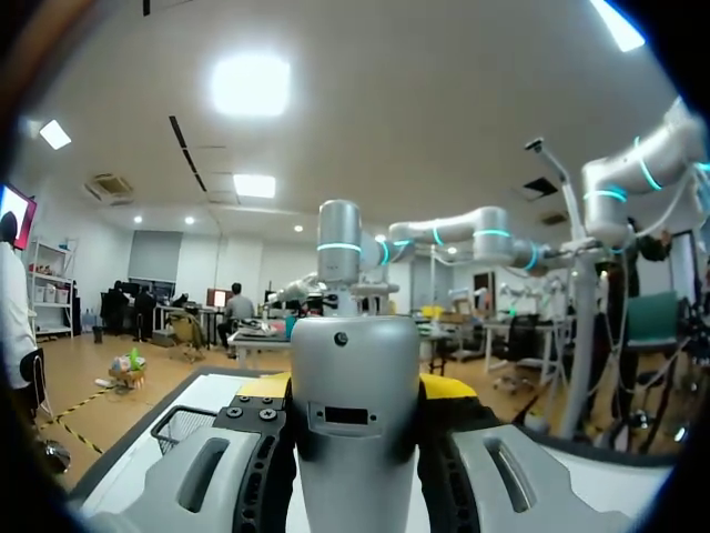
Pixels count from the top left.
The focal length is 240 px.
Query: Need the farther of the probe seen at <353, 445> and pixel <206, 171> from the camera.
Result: pixel <206, 171>
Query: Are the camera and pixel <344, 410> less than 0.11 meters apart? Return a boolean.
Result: True
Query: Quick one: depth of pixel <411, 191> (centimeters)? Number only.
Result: 320.6
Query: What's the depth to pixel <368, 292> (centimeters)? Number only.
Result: 218.2
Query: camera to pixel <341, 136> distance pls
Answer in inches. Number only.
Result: 82.5
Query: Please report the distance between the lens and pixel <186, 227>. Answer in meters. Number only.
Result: 4.069
